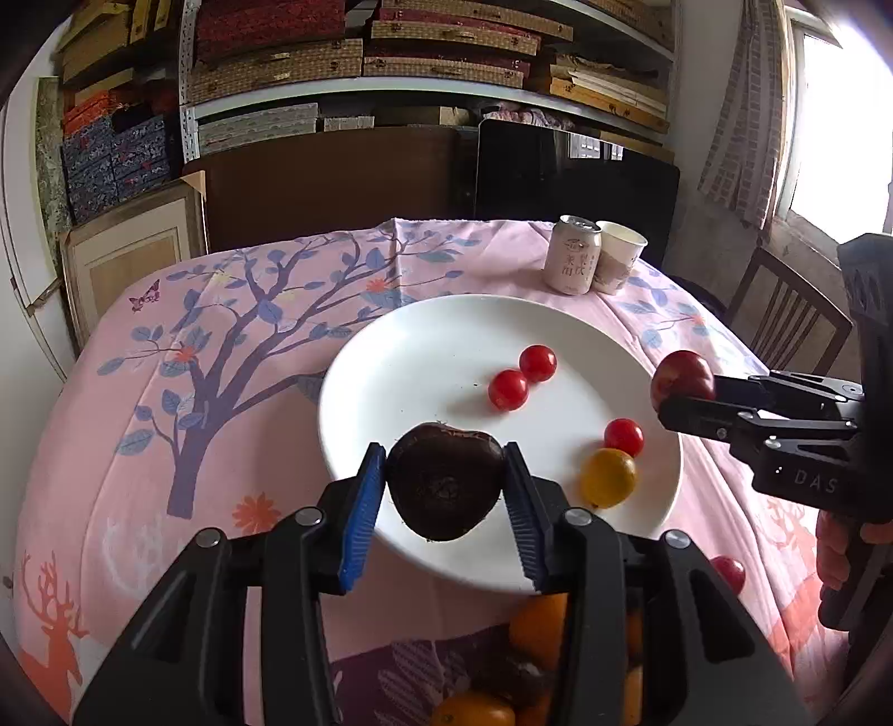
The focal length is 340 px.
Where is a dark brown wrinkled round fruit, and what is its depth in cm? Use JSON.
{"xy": [444, 487], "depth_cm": 10.6}
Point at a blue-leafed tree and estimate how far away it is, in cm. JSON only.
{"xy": [240, 335], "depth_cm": 30.0}
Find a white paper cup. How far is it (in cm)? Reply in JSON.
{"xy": [619, 257], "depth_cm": 37.6}
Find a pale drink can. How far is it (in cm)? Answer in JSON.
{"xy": [572, 255], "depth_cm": 37.0}
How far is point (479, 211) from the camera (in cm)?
101.5
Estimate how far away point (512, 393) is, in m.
0.236
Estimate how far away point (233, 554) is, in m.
0.064
